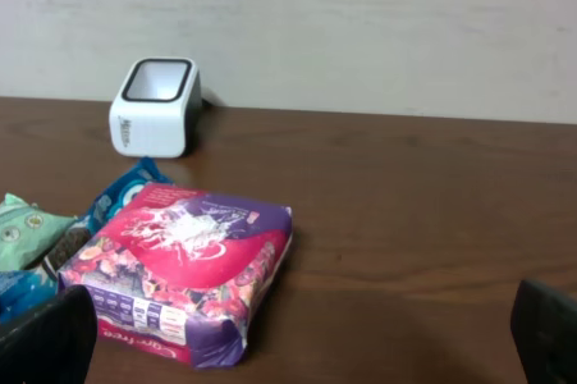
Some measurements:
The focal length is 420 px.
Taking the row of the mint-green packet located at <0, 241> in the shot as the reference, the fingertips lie below it.
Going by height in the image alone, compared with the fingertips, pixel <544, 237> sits higher.
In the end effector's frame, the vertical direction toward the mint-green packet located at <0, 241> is down.
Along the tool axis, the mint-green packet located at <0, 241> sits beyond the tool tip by 188 mm.
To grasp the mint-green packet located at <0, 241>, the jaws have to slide left.
